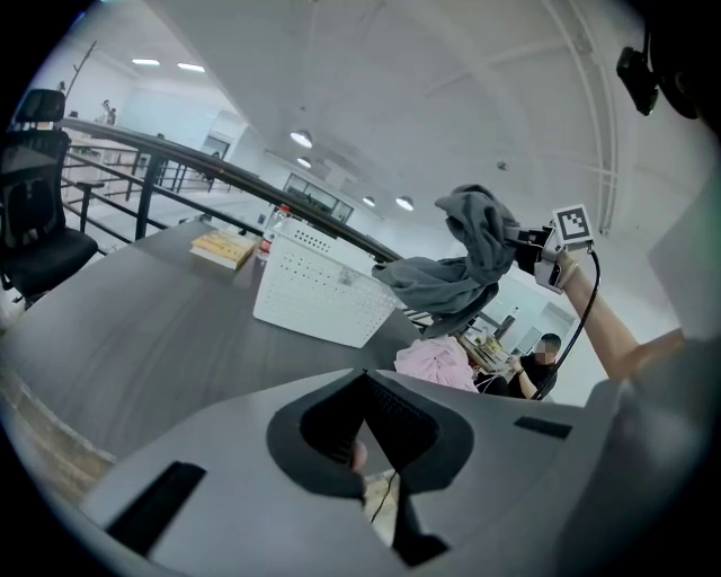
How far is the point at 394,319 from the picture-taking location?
84.3 cm

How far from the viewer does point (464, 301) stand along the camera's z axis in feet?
1.14

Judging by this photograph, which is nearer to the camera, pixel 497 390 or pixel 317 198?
pixel 497 390

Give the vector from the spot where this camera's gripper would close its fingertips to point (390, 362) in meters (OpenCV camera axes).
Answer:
(0.076, 0.179, 0.386)

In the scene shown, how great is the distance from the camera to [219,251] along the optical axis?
421mm

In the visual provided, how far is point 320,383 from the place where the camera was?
84mm

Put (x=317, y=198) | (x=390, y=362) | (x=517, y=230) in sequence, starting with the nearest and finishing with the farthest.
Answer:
(x=517, y=230) → (x=390, y=362) → (x=317, y=198)

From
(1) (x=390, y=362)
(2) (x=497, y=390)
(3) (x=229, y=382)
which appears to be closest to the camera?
(3) (x=229, y=382)

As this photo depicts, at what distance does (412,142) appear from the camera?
115.85 inches

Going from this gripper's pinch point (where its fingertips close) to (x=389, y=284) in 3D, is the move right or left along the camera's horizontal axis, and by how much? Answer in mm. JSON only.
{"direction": "right", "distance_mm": 53}

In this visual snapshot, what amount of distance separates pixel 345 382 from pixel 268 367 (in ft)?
0.87

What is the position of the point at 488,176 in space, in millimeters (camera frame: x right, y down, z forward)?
(2507, -2220, 2587)

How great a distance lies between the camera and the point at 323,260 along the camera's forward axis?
1.057 ft

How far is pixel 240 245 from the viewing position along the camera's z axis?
53.6 cm

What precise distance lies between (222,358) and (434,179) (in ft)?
15.94

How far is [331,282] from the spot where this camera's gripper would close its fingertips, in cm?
26.2

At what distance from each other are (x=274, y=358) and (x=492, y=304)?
5.27m

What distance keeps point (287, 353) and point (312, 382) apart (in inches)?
11.39

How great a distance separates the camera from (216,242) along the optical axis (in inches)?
17.72

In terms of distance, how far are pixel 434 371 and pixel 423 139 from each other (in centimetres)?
412.7

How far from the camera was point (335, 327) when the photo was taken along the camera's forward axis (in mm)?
421

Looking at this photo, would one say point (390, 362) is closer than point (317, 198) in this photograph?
Yes

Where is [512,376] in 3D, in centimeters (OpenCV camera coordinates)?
(127.9, 77.4, 108.0)

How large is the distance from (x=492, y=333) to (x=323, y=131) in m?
6.15

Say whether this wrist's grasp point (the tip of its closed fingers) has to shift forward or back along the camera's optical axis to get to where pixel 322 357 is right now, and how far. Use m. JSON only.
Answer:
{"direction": "forward", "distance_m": 0.266}

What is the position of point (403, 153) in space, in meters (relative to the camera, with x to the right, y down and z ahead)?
(0.973, -3.183, 3.390)

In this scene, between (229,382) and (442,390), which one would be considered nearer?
(442,390)
